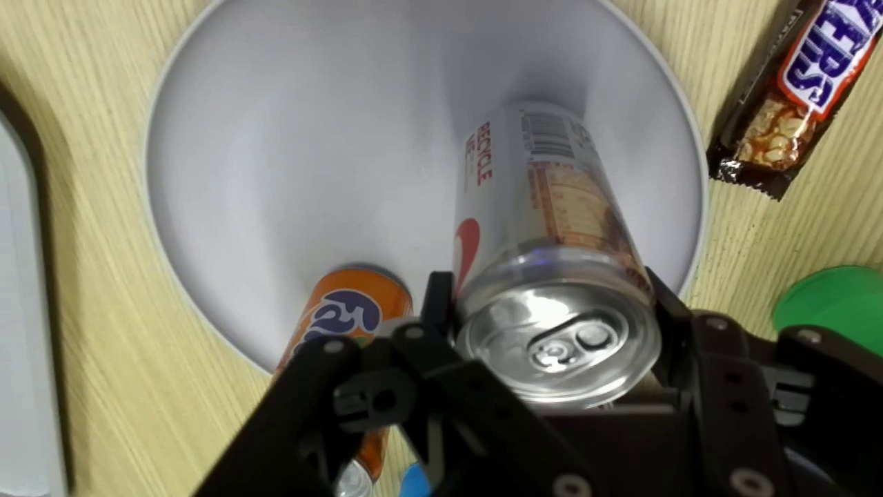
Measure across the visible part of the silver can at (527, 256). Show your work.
True size ≈ 5.3 cm
Edge pixels: (453, 260), (637, 252)
Apparent size = √((637 − 453)² + (260 − 252)²) = 184 px
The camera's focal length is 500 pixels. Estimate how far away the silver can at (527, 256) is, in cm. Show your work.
Depth = focal length × true size / apparent size = 500 × 5.3 / 184 = 14.4 cm
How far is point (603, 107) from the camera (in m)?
0.21
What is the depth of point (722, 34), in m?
0.20
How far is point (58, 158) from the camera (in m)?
0.25
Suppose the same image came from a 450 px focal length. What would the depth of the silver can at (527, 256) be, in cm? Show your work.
Depth = focal length × true size / apparent size = 450 × 5.3 / 184 = 13.0 cm
